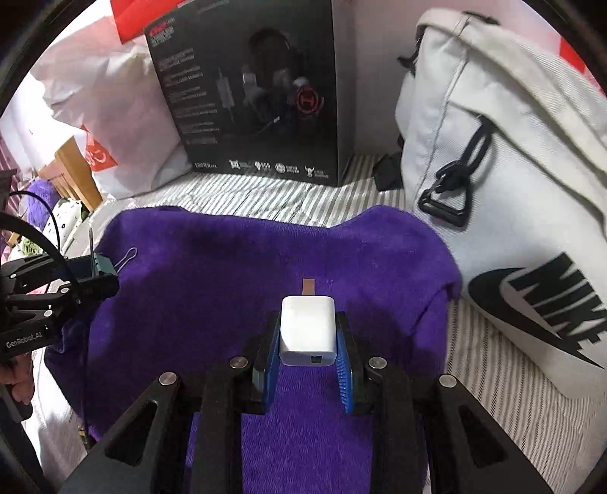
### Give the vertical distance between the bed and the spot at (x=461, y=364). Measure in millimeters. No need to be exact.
0 millimeters

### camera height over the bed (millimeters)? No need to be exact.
158 millimeters

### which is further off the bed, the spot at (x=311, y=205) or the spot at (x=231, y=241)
The spot at (x=231, y=241)

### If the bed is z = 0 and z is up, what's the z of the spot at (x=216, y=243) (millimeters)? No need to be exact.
21 millimeters

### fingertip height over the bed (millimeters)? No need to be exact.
31 millimeters

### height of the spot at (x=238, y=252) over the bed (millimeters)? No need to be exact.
16 millimeters

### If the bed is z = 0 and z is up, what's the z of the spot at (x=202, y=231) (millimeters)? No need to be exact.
29 millimeters

